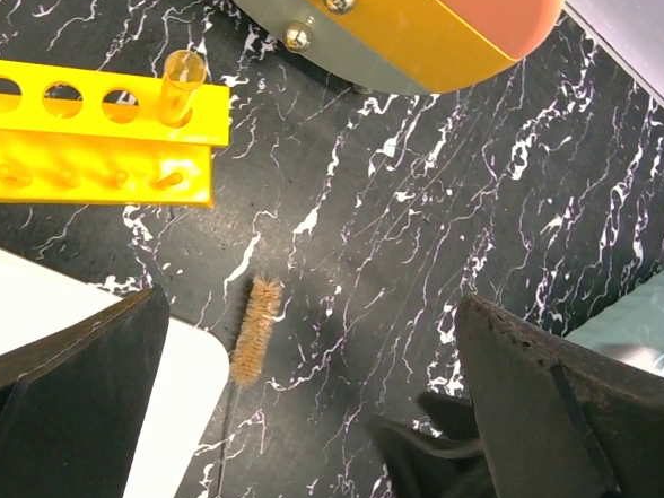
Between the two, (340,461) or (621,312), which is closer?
(340,461)

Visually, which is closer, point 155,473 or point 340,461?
point 155,473

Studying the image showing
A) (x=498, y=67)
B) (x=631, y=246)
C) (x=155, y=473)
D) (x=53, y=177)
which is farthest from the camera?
(x=631, y=246)

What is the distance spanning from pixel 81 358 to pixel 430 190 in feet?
1.40

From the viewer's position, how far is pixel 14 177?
32.9 centimetres

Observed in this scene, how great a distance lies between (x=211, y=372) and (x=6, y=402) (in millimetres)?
342

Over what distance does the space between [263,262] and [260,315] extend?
0.05 m

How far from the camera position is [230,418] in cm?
41.9

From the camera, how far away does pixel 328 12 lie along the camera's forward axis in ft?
1.09

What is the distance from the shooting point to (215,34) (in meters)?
0.40

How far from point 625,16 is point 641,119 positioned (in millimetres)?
126

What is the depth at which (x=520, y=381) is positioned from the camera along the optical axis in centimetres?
10.6

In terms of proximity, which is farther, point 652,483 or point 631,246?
point 631,246

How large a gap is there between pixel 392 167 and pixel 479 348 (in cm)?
35.5

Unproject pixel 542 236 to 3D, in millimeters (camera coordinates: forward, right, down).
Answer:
(549, 234, -14)

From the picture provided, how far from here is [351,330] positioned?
0.46m

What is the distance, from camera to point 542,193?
1.792 ft

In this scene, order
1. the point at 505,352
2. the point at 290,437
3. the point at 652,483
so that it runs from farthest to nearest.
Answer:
the point at 290,437 > the point at 505,352 > the point at 652,483

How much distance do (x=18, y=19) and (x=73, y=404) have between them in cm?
36.4

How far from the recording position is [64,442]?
3.53 inches

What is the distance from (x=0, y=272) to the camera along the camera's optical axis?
0.34 meters

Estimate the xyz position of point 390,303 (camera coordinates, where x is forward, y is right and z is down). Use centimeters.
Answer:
(47.6, 5.6, 5.2)

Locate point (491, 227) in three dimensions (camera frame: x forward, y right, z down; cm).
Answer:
(52.1, 16.8, -2.3)
